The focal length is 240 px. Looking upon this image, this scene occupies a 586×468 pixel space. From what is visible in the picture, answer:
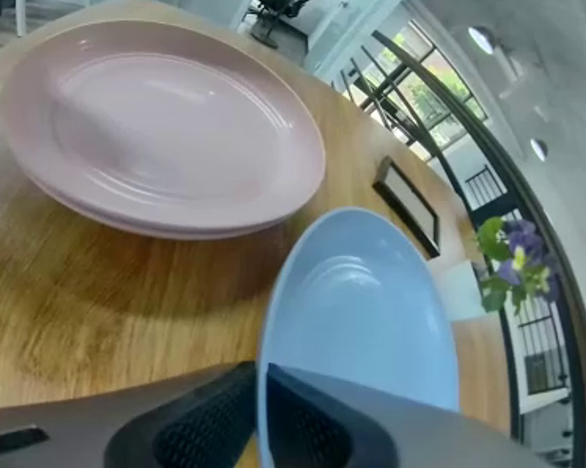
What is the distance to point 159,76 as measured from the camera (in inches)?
7.21

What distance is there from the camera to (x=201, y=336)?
12.0 centimetres

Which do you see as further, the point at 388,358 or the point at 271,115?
the point at 271,115

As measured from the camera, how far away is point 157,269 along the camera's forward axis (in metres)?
0.122

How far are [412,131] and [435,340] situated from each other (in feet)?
19.761

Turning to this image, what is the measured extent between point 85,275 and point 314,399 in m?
0.127

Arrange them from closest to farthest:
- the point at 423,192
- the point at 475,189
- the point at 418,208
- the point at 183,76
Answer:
the point at 183,76
the point at 418,208
the point at 423,192
the point at 475,189

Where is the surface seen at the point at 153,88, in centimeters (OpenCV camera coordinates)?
(-12.0, -13.4, 17.4)

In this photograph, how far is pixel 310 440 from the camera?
0.227 feet

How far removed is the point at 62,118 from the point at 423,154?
20.322 feet

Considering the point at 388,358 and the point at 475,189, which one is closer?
the point at 388,358

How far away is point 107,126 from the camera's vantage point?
0.438 ft

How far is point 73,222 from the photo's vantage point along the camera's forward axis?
10.3 cm

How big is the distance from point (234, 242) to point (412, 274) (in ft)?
0.539

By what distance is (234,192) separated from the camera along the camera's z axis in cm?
16.3

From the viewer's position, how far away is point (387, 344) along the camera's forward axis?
0.180 metres

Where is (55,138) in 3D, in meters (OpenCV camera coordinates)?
(-0.147, -0.065, 0.102)

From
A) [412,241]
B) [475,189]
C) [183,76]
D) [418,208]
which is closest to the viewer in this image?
[183,76]

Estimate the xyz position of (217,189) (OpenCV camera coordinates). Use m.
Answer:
(-0.052, -0.032, 0.159)

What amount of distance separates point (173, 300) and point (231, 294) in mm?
36

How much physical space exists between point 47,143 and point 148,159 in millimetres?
66

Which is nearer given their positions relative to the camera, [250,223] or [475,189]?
[250,223]

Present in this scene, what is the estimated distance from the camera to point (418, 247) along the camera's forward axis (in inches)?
12.92
